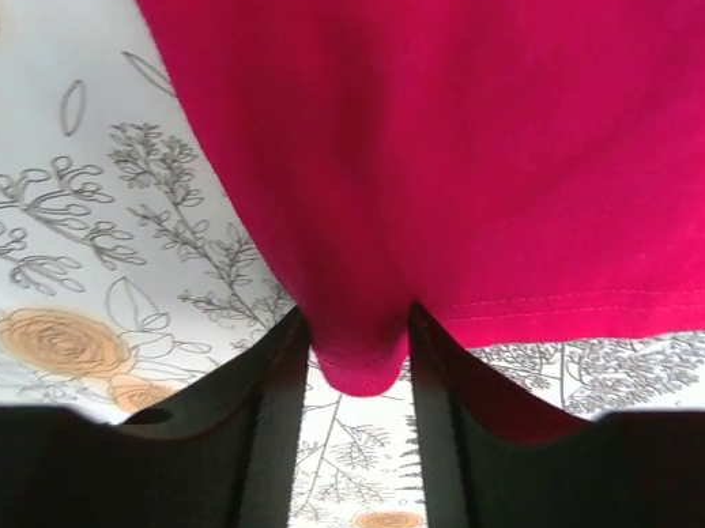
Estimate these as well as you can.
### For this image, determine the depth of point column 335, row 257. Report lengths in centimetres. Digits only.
12.4

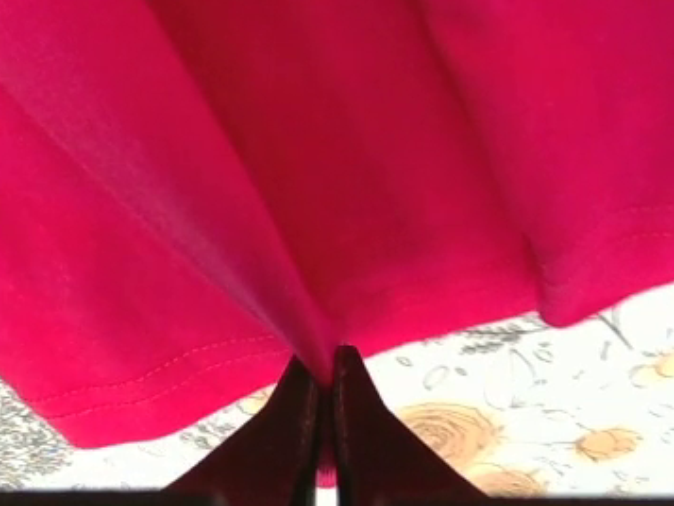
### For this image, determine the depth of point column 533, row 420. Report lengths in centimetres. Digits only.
21.2

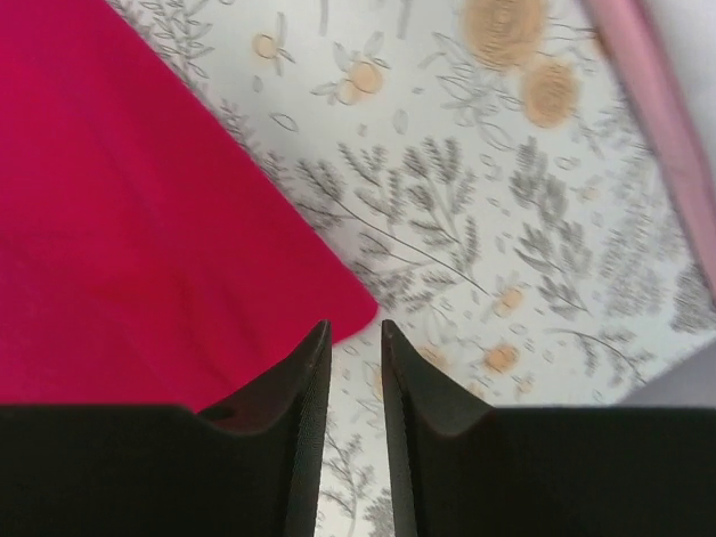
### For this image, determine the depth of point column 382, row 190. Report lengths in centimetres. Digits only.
21.0

